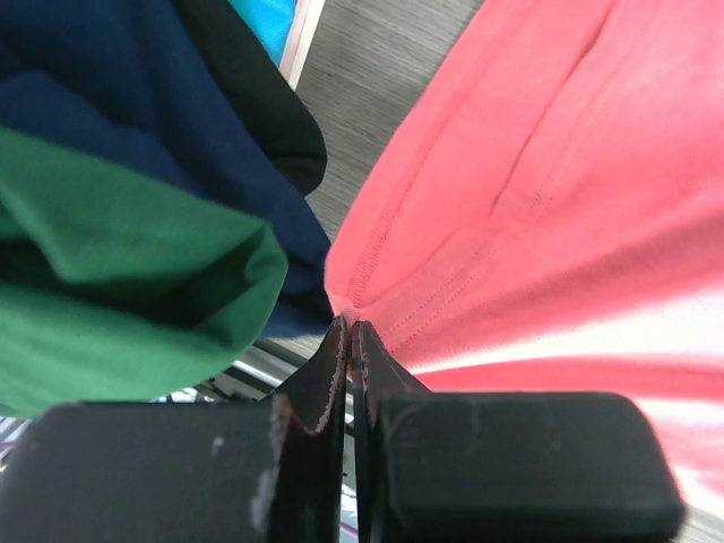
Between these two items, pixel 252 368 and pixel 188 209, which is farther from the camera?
pixel 252 368

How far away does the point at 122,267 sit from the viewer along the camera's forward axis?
125 mm

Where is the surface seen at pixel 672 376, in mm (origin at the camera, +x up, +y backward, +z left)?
(-55, -236, -166)

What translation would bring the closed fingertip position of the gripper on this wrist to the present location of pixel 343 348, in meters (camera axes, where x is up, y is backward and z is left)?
(-0.002, 0.030, 0.002)

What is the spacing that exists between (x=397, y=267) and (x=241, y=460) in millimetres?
182

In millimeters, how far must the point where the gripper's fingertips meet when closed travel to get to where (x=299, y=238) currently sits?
61

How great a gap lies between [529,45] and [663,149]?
7.7 centimetres

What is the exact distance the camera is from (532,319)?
21.4 cm

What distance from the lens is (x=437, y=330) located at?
20.7 centimetres

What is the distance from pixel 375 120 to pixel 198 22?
0.327 feet

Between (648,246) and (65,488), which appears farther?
(648,246)

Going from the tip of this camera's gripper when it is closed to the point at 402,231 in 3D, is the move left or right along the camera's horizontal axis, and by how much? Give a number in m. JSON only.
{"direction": "right", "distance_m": 0.022}

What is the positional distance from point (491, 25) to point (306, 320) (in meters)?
0.153

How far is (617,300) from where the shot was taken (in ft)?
0.707

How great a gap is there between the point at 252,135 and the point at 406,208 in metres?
0.078

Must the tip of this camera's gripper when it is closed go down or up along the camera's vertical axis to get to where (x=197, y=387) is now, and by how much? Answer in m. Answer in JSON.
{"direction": "down", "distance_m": 0.081}

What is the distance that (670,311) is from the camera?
8.52 inches

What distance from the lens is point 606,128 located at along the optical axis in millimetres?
200

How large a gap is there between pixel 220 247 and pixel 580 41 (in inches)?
6.77

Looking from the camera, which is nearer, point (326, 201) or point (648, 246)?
point (648, 246)

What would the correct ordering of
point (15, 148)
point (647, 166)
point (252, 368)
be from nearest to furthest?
point (15, 148) < point (647, 166) < point (252, 368)

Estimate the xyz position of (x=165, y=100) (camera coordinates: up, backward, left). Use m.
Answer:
(0.060, -0.151, 0.068)

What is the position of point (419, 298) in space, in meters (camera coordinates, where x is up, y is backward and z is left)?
(-0.011, -0.205, -0.026)

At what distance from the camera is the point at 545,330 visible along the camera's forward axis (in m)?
0.216

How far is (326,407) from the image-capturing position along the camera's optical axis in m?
0.078

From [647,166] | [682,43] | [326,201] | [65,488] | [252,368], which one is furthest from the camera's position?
[252,368]

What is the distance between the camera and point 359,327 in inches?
5.51
